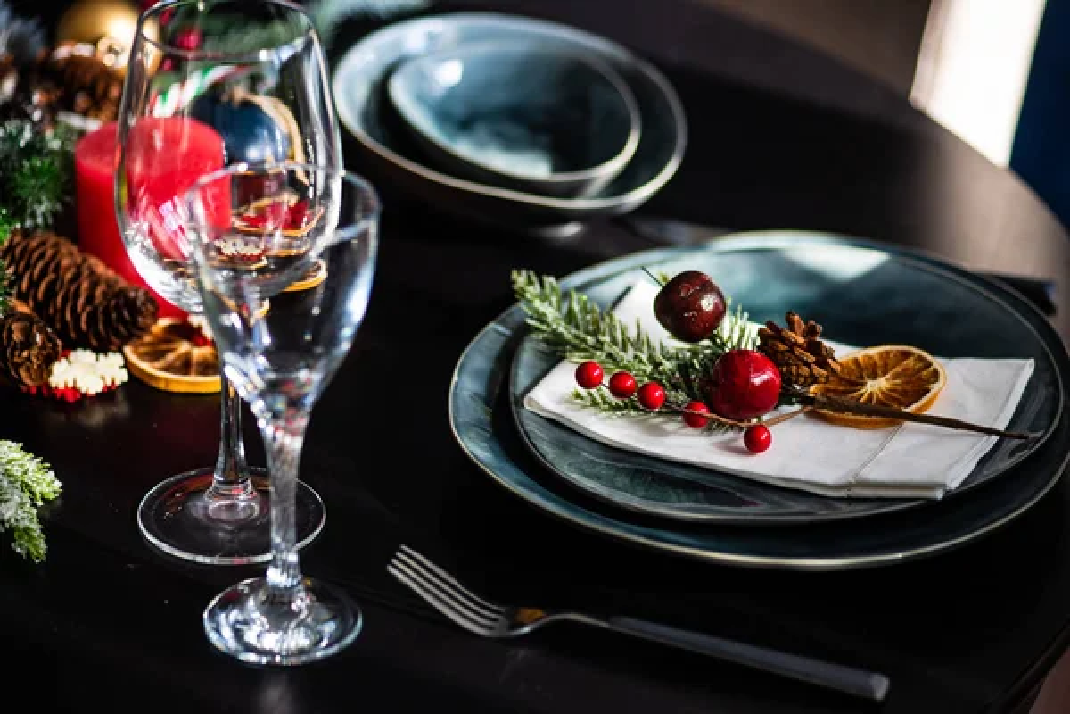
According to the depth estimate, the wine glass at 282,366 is 0.736 m from the camera.
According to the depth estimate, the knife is 1.083 m from the camera.
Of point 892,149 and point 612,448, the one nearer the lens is point 612,448.
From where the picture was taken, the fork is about 0.773 m away.
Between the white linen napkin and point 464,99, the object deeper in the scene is point 464,99.
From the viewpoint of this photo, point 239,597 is 0.789 m away.
